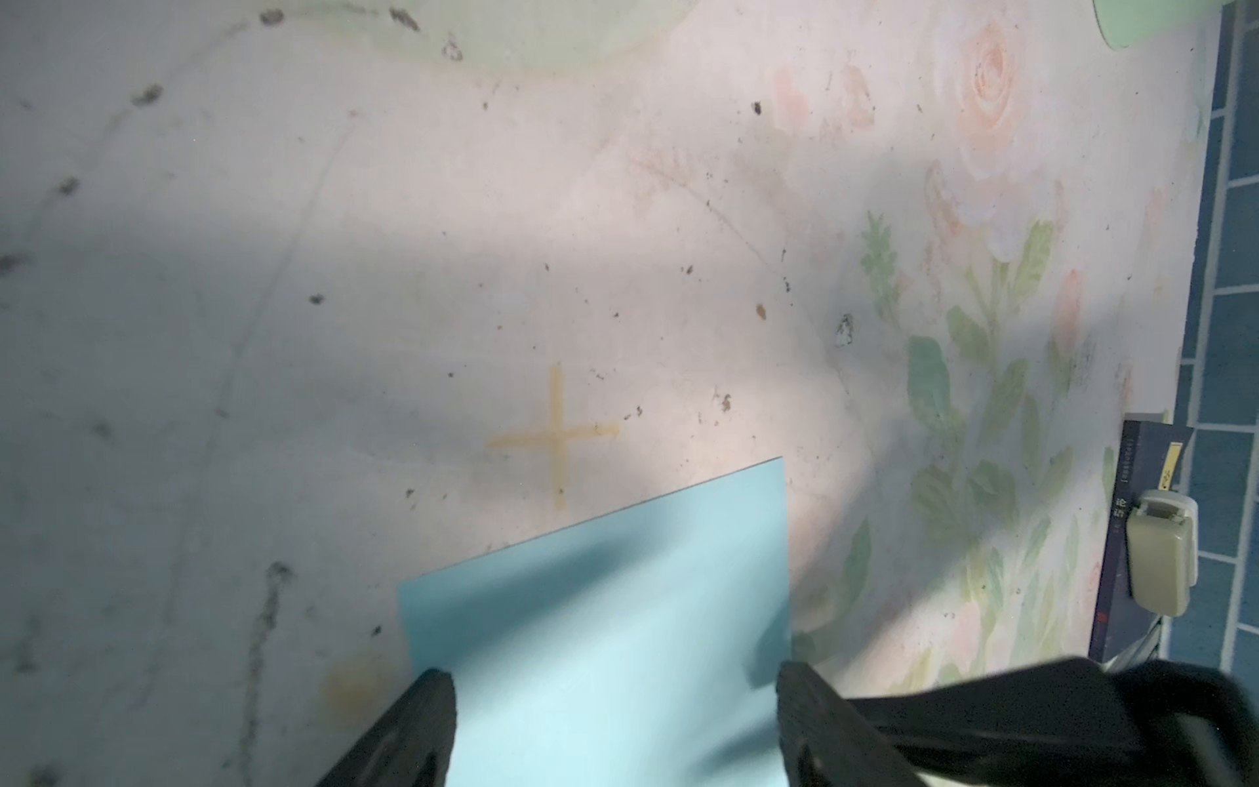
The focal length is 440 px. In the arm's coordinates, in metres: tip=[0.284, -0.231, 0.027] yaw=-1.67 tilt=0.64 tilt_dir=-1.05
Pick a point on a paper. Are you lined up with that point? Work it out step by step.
Paper: pixel (597, 635)
Where the gripper would land if it went straight down: (579, 629)
Error right in the picture ≈ 0.005 m
Error up in the picture ≈ -0.002 m
Picture right, in the arm's axes = (cos(yaw), sin(yaw)) = (cos(-1.67), sin(-1.67)) = (-0.099, -0.995)
Picture up, in the arm's axes = (-sin(yaw), cos(yaw)) = (0.995, -0.099)
Move = error right × picture right + error up × picture up = 0.005 × (-0.099, -0.995) + (-0.002) × (0.995, -0.099) = (-0.002, -0.005) m
Target = tip + move = (0.284, -0.231) + (-0.002, -0.005) = (0.282, -0.236) m
Distance to move = √((-0.002)² + (-0.005)²) = 0.005 m
Lined up (within 0.02 m)? 0.005 < 0.02, so yes
